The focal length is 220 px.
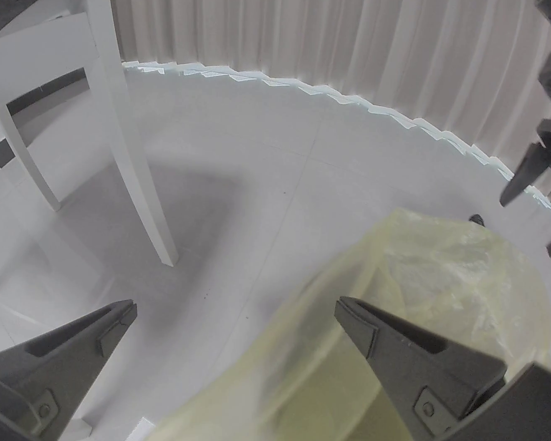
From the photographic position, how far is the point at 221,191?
19.96 inches

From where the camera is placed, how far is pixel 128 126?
16.3 centimetres

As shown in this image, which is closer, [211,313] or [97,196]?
[211,313]

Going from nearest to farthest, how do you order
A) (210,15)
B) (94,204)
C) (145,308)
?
(145,308) < (94,204) < (210,15)

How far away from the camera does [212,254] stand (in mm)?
403

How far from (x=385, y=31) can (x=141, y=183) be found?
123.9 cm

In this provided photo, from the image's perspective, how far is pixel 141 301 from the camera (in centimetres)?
31.9

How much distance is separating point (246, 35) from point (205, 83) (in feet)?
1.213

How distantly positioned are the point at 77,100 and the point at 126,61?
2.445 ft

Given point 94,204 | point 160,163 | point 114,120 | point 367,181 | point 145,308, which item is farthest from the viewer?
point 367,181

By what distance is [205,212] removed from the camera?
461mm

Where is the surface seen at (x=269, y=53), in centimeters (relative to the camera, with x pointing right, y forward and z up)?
(0.3, 99.7, 91.9)

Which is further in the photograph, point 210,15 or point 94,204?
point 210,15

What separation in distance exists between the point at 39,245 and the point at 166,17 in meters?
1.511

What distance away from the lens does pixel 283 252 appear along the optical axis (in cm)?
43.5

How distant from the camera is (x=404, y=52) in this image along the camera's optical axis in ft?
2.651

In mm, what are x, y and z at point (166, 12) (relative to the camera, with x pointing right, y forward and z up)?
(-632, 876, 1331)

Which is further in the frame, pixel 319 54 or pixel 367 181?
pixel 319 54

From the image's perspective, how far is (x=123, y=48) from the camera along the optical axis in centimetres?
108.9

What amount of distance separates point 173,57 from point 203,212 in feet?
4.559

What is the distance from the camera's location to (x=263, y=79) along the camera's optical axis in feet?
3.682

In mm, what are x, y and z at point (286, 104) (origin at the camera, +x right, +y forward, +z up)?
(64, 907, 522)

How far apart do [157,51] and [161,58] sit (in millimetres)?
61
